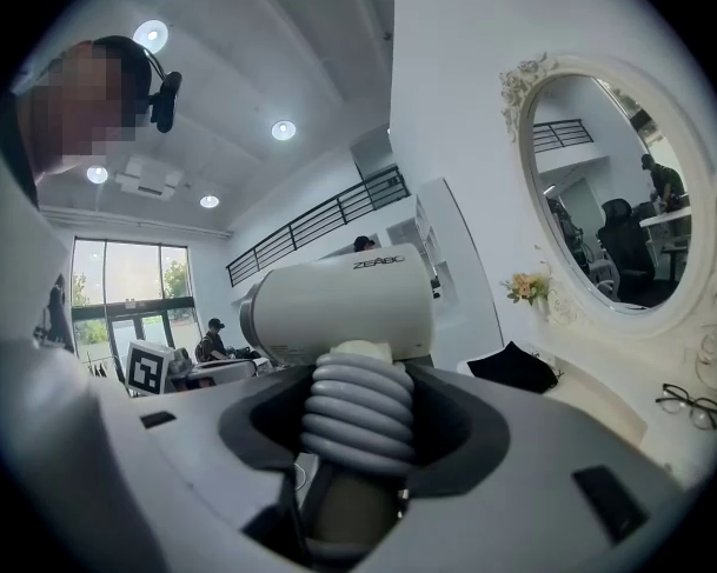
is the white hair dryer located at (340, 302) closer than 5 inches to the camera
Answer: yes
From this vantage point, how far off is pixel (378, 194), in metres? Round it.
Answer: about 3.67 metres
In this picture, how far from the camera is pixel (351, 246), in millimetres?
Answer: about 3873 millimetres
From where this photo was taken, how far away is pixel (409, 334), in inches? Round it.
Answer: about 4 inches
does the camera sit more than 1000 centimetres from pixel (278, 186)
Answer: no
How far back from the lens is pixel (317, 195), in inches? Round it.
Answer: about 164 inches
